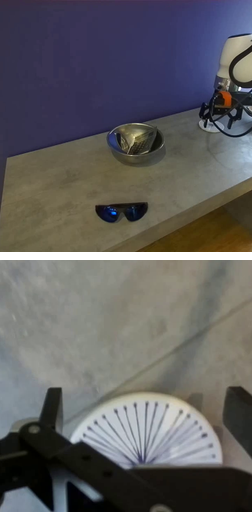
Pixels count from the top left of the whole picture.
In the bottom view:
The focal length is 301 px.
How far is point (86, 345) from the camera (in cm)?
17.9
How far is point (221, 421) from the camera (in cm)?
19.6
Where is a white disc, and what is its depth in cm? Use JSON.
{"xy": [146, 434], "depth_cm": 18.6}
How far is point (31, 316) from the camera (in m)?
0.173
